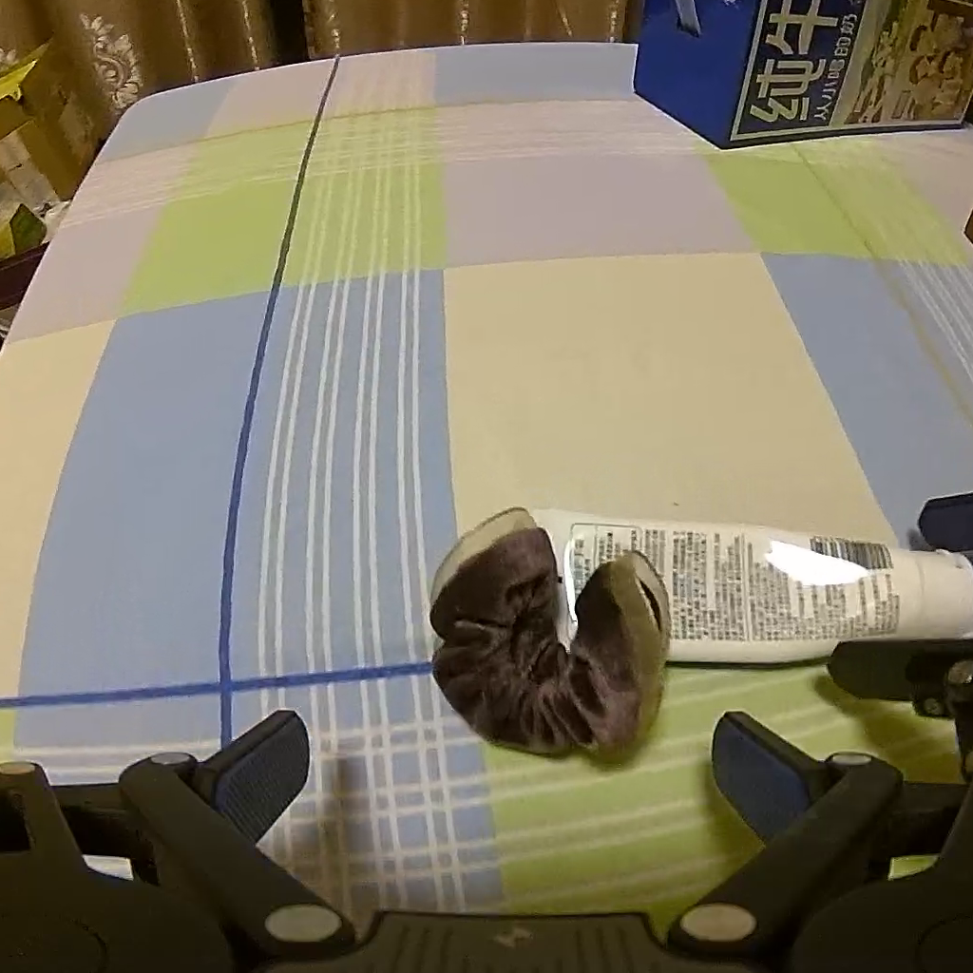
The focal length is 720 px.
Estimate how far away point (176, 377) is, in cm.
24.8
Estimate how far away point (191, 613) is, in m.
0.20
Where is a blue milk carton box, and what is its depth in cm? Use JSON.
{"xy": [758, 42], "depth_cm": 28.6}
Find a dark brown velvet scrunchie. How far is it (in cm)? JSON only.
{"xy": [521, 690], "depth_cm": 17.1}
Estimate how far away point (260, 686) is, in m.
0.19
